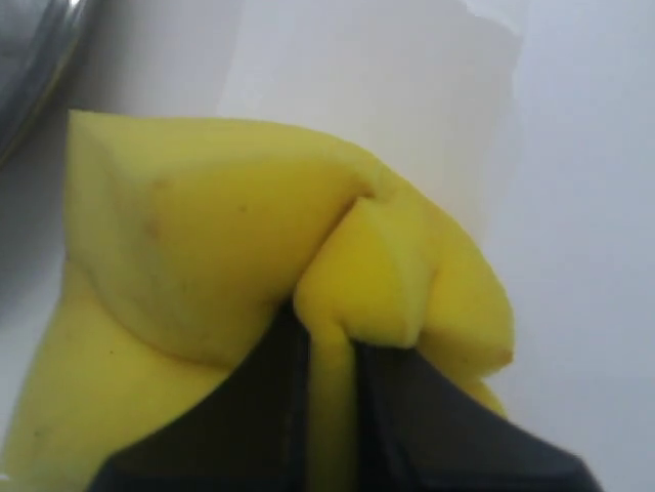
From the lens, the point at (536, 362) is about 11.4 cm away.
From the lens, the point at (550, 233) is about 11.3 cm away.
From the lens, the point at (645, 219) is about 11.1 cm away.
From the lens, the point at (549, 386) is about 11.4 cm away.
From the lens, the point at (370, 399) is about 7.8 cm away.
From the lens, the point at (243, 16) is about 12.0 cm away.
